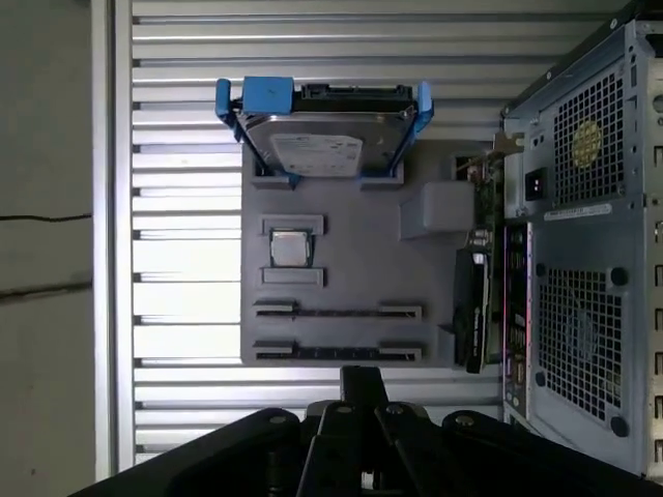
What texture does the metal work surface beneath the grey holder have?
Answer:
Parallel ridges and grooves
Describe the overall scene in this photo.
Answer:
A dark gripper reaches in from the bottom edge over a ridged metal surface. A grey holder on it carries computer parts, including a hard drive in a blue bracket, a square chip and two long thin sticks. An open metal computer case stands along the right side.
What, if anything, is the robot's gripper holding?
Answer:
Nothing
Determine whether the small processor chip at 288,250 is positioned at a distance of less than 7.2 inches from the camera. (Y/N)
Answer:
N
